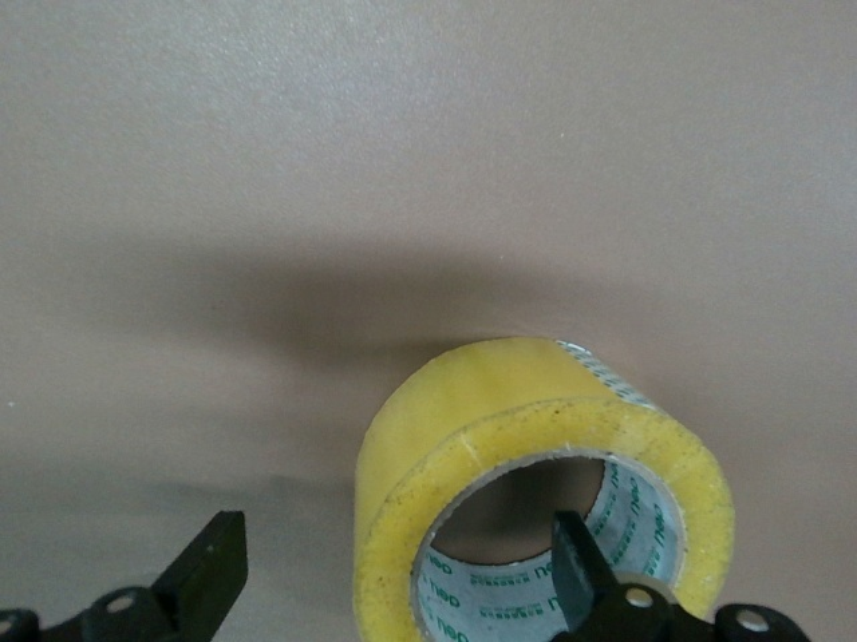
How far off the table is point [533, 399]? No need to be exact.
5 centimetres
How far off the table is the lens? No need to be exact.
15 centimetres
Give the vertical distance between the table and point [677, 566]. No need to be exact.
5 centimetres
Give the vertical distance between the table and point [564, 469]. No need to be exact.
0 centimetres
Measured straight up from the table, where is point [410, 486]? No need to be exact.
5 centimetres
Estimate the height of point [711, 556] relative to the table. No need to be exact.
5 centimetres
